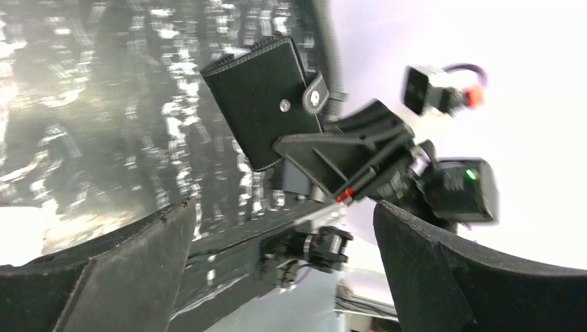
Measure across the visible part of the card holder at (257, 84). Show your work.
True size: about 7.3 cm
Edges: (227, 122), (306, 81)
Size in the image = sqrt((306 - 227)^2 + (122 - 81)^2) = 89 px
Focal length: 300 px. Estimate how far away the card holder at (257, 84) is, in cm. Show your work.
Distance from the camera = focal length * true size / size in the image = 300 * 7.3 / 89 = 24.6 cm
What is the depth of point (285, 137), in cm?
26.5
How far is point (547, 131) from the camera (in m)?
0.621
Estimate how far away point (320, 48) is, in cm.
76.8
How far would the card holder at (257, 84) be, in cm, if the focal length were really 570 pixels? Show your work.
Distance from the camera = focal length * true size / size in the image = 570 * 7.3 / 89 = 46.8 cm
